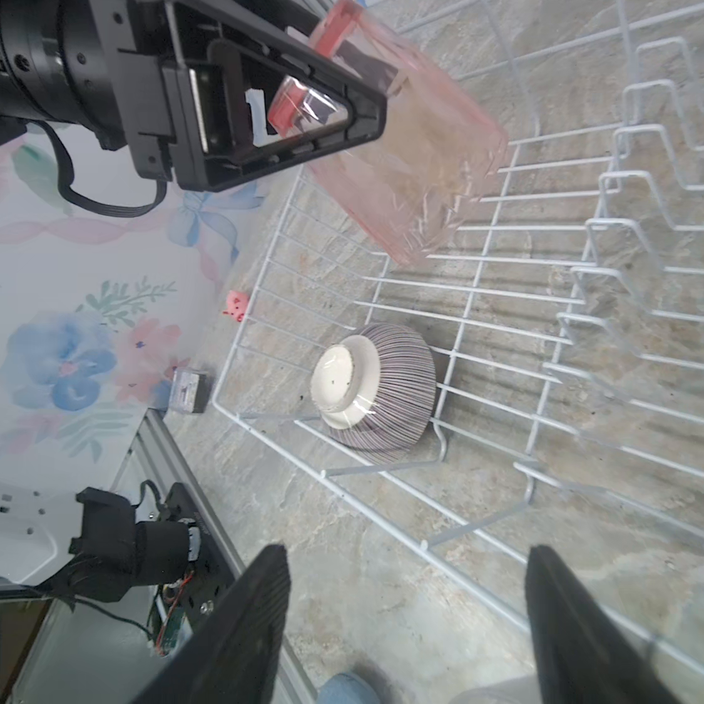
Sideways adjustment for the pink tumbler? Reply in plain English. The side-to-side move that centers the gripper on the pink tumbler is 7 mm right.
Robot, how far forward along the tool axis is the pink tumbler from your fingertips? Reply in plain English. The approach-axis offset between the TCP and the pink tumbler is 143 mm.
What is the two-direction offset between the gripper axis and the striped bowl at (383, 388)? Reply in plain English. To line the gripper up with the striped bowl at (383, 388) in its own frame, it should move 14 mm left and 88 mm down.
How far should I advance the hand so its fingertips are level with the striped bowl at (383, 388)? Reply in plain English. Along where the gripper points, the separation between its tips and the striped bowl is 195 mm.
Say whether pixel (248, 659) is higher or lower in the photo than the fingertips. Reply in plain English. Pixel (248, 659) is lower in the photo.
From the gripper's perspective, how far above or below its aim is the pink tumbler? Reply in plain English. In the gripper frame, the pink tumbler's up/down displacement from the approach line is 67 mm up.
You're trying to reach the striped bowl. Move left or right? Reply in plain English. With the gripper as reference, the striped bowl sits to the left.
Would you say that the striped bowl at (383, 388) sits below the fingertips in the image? No.
